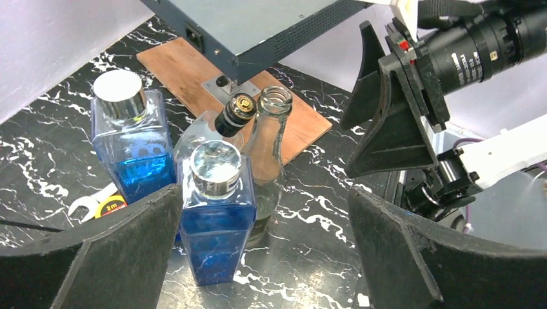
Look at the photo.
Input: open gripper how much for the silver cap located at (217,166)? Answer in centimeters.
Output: 3.1 cm
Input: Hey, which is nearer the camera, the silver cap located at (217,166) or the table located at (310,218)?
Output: the silver cap
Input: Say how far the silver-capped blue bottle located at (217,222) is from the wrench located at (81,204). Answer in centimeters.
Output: 35.7 cm
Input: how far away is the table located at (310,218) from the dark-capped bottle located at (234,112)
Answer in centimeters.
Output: 30.7 cm
